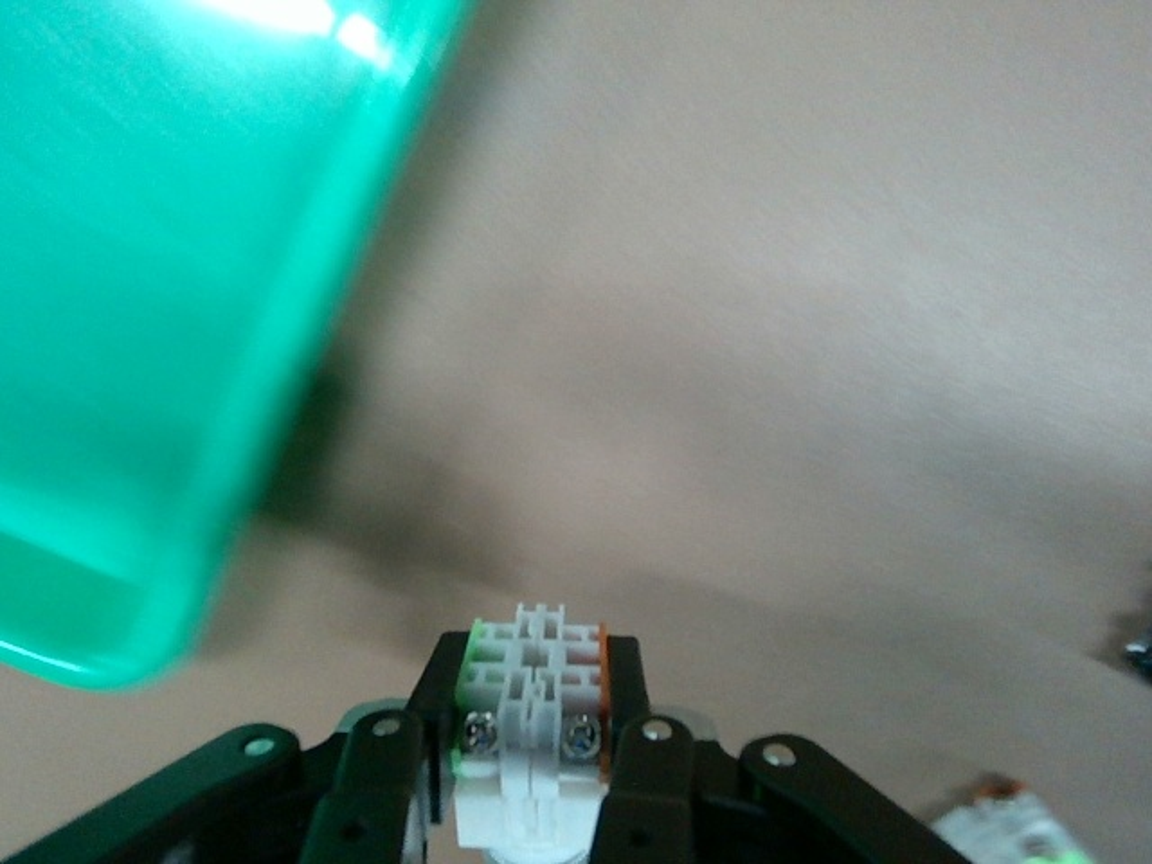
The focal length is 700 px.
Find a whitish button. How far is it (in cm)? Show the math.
Location: (535, 692)
Edges: (458, 733), (604, 735)
Size in the image = sqrt((604 - 458)^2 + (735 - 733)^2) = 146 px
Physical size: about 2.8 cm
Depth = focal length * physical size / size in the image = 700 * 2.8 / 146 = 13.4 cm
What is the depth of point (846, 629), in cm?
22.6
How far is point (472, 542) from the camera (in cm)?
21.1
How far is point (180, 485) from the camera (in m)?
0.200
